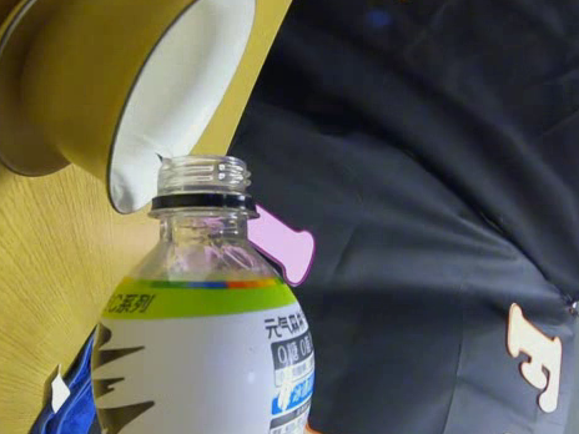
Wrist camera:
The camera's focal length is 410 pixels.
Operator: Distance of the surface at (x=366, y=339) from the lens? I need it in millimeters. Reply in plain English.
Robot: About 728 mm from the camera.
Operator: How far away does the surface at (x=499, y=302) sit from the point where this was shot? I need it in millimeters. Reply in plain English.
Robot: Maybe 929 mm.
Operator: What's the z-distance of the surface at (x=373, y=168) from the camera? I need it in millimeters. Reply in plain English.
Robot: Its depth is about 920 mm.
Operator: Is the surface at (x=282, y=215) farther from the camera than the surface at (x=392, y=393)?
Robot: yes
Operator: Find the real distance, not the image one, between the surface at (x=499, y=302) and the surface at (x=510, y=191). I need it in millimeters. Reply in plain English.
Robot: They're about 322 mm apart.
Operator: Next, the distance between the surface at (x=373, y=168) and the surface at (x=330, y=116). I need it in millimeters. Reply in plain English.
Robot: I'd say 167 mm.
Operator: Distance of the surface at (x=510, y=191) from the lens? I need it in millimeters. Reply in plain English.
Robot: Approximately 925 mm.
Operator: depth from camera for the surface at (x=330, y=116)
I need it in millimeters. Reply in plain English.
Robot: Approximately 907 mm.
